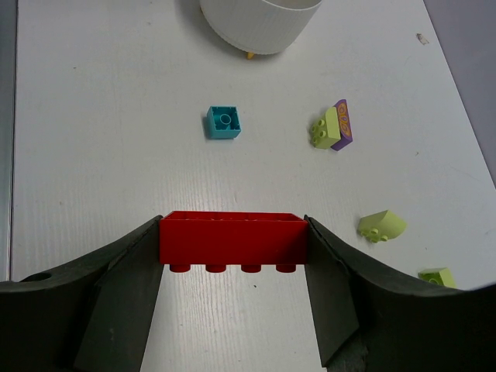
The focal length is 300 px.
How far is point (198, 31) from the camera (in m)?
0.40
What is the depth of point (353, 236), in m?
0.39
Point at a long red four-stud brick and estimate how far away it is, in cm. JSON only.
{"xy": [232, 240], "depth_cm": 13.0}
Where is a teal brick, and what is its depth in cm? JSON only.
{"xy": [224, 122], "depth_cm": 36.0}
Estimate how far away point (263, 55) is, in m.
0.42
